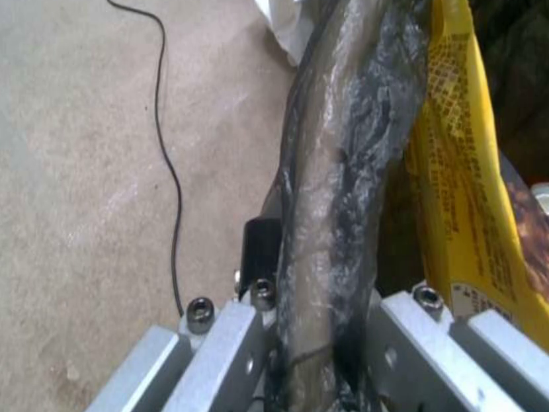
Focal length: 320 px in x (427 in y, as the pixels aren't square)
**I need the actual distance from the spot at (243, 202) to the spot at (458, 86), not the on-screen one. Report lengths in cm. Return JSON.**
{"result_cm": 49.4}

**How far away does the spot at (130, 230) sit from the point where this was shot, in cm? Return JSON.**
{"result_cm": 57.6}

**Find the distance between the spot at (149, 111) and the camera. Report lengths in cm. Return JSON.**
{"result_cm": 73.1}

